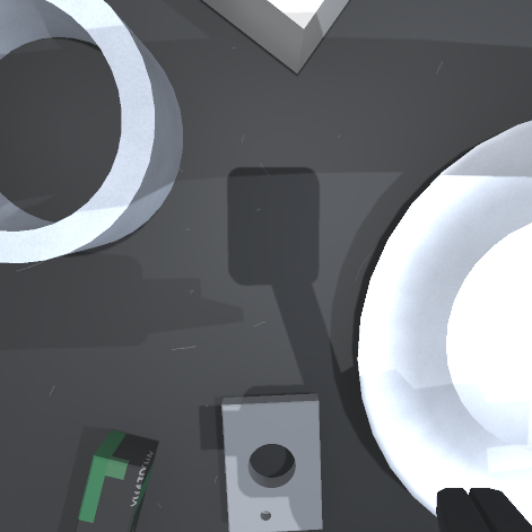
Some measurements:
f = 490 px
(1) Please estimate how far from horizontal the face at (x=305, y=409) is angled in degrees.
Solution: 0
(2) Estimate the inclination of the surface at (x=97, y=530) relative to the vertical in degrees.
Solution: 90
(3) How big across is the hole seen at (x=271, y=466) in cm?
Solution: 2
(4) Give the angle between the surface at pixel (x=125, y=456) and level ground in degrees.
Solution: 89
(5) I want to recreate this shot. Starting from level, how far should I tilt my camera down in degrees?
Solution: 82
